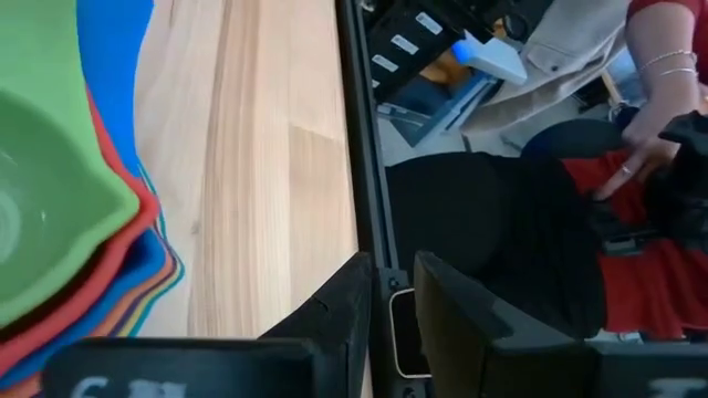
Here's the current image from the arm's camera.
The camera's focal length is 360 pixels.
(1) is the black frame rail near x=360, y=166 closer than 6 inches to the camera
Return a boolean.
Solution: False
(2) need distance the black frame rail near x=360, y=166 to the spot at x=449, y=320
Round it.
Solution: 7 inches.
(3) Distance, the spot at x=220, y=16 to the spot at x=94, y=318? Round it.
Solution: 8 inches.
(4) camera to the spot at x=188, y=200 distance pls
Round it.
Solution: 7 inches.
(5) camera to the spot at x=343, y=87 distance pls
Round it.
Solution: 11 inches.
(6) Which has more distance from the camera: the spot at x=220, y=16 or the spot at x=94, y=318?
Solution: The spot at x=220, y=16.
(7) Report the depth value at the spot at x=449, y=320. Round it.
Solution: 3 inches.
